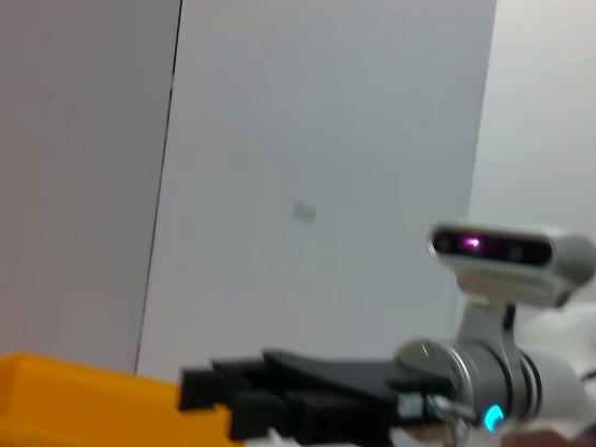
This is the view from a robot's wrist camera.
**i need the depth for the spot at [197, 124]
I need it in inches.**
34.3 inches.

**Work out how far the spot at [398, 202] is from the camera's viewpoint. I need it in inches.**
31.9 inches.

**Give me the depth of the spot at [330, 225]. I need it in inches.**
32.6 inches.

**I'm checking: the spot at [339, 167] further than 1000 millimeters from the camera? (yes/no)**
No.

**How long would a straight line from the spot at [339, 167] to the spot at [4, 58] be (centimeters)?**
40.1 centimeters.

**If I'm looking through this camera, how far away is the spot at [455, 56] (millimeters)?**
802 millimeters.

